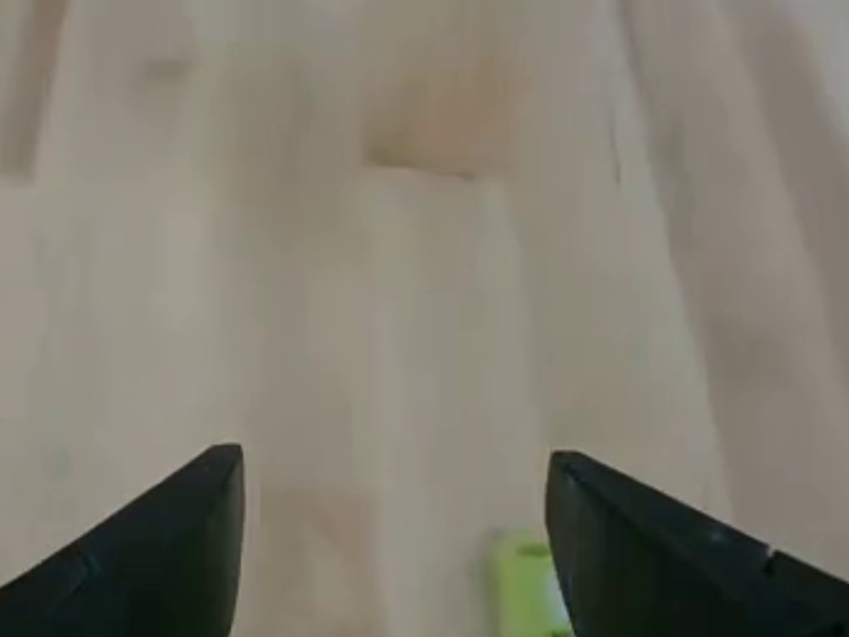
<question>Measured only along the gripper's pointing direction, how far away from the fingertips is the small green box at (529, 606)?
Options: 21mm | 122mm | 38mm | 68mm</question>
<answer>38mm</answer>
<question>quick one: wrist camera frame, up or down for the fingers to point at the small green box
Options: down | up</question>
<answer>down</answer>
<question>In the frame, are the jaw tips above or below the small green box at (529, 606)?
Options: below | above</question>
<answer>above</answer>
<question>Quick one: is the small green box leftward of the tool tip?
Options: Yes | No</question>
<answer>No</answer>
